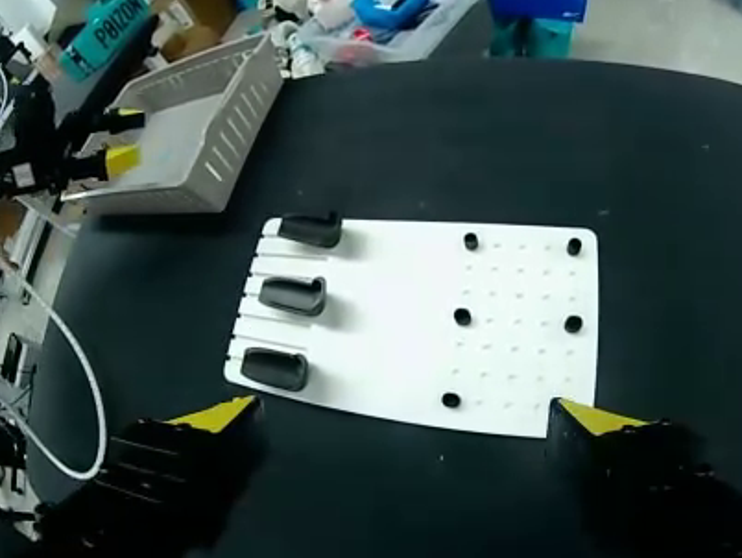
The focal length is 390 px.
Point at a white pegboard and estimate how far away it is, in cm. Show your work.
Position in the image: (388, 350)
Opposite edges: (409, 422), (417, 222)
Apparent size = √((417 - 409)² + (422 - 222)²) = 200 px
Actual size ≈ 15.9 cm
Depth = focal length · actual size / apparent size = 390 · 15.9 / 200 = 31.0 cm
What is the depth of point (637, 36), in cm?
138.1
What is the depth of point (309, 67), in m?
0.77
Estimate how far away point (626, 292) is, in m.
0.27
